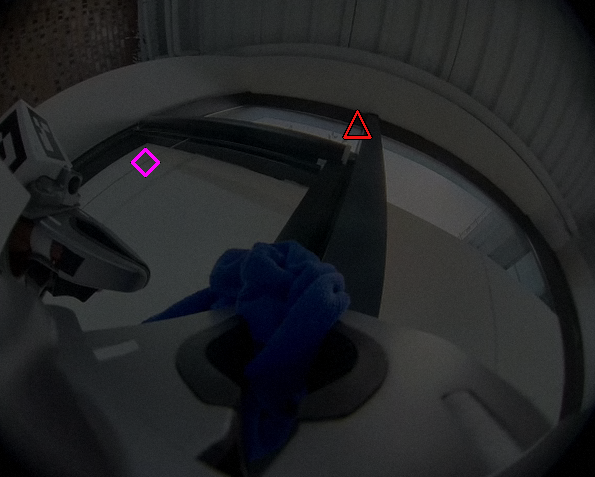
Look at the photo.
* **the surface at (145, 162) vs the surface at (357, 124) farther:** The surface at (357, 124)
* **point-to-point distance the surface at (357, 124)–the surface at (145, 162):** 44 in
